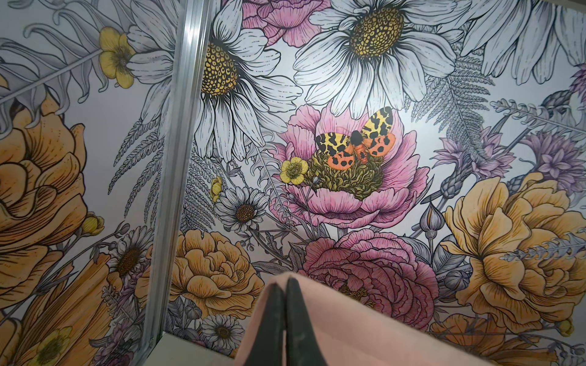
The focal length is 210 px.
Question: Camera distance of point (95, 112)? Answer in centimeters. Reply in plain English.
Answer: I'd say 27.1 centimetres.

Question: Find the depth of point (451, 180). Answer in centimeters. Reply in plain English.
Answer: The camera is 41.7 centimetres from point (451, 180).

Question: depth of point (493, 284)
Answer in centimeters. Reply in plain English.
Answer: The camera is 45.2 centimetres from point (493, 284).

